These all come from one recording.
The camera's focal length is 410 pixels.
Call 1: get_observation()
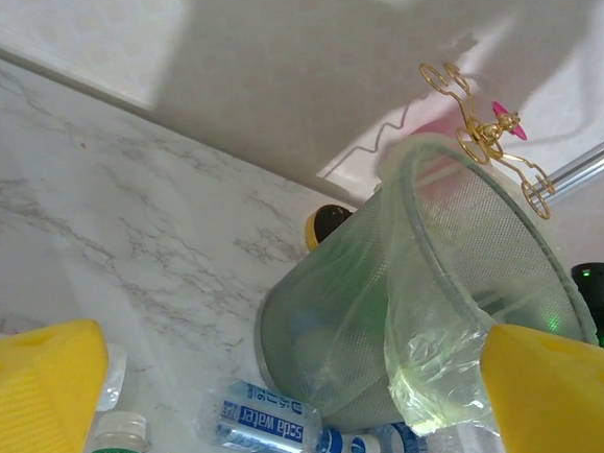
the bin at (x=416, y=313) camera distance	31.6 centimetres
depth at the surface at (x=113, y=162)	52.0 centimetres
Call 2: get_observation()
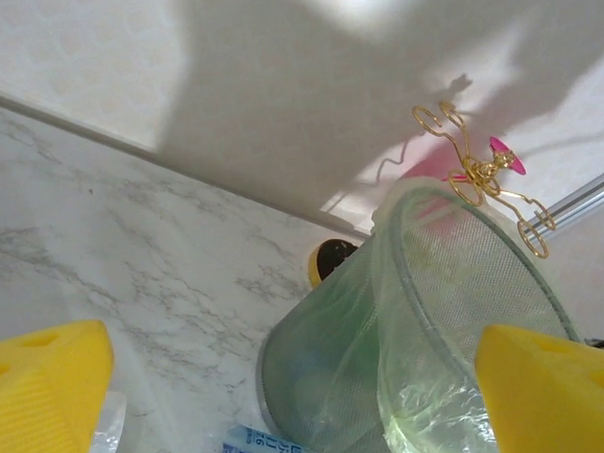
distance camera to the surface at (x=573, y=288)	79.6 centimetres
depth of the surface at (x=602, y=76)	59.5 centimetres
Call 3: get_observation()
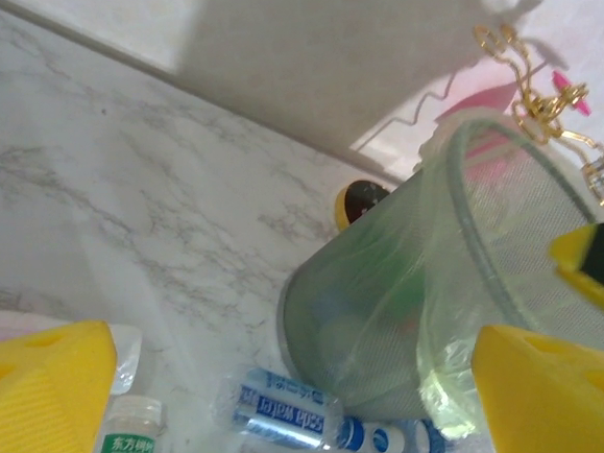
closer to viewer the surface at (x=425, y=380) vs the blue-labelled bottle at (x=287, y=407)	the surface at (x=425, y=380)
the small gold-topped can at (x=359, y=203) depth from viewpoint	64.7 centimetres
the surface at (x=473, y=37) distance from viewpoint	53.5 centimetres
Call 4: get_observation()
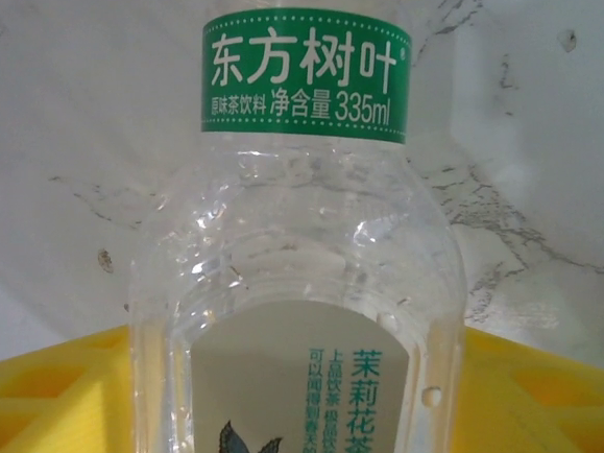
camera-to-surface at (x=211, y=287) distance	7.1 centimetres
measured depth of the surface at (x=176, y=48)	10.0 centimetres
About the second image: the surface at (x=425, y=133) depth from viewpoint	65.2 centimetres
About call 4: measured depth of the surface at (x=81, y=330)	12.6 centimetres
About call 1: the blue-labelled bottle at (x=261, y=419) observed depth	40.1 centimetres
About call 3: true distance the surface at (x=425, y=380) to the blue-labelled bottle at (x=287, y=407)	13.8 centimetres
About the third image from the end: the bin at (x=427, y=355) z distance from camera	30.6 centimetres
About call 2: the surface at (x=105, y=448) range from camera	34.8 centimetres
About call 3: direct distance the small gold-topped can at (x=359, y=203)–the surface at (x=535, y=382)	57.9 centimetres
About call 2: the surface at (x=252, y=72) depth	54.0 centimetres
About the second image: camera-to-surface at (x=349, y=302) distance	39.9 centimetres
